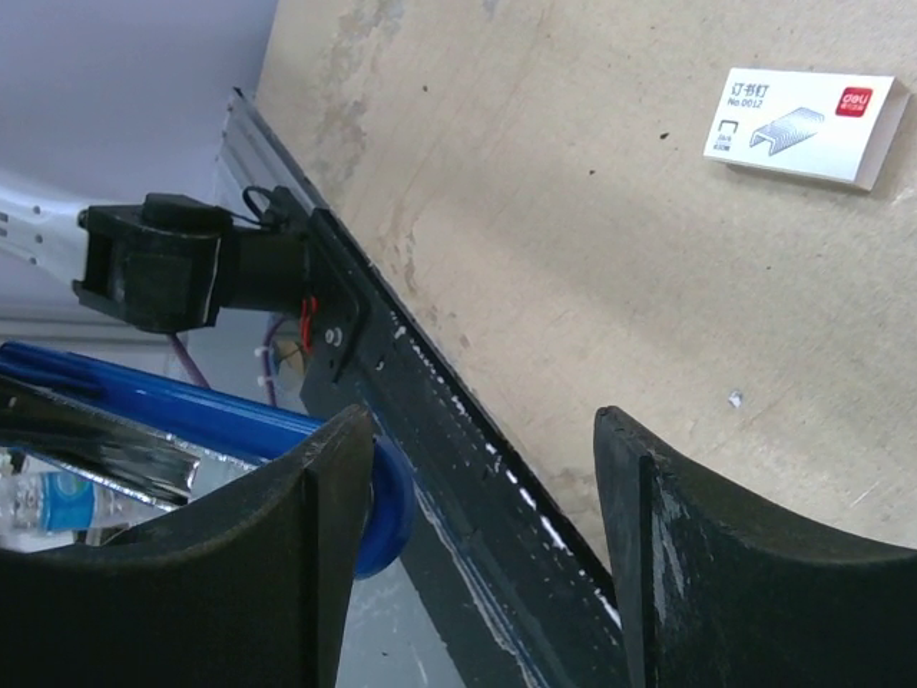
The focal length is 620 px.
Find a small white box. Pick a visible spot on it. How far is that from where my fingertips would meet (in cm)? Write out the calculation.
Where the fingertips would meet: at (483, 417), depth ≈ 15.0 cm
Small white box: at (805, 122), depth ≈ 19.2 cm
Ahead = object depth − fingertip depth = 19.2 − 15.0 = 4.2 cm
Right of the fingertips ≈ 10.0 cm
Down from the fingertips ≈ -8.7 cm
Straight-line distance = √(ahead² + right² + down²) = √(4.2² + 10.0² + (-8.7)²) = 13.9 cm
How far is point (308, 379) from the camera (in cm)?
48.8
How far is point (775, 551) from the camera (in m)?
0.063
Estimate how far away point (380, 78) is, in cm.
42.9
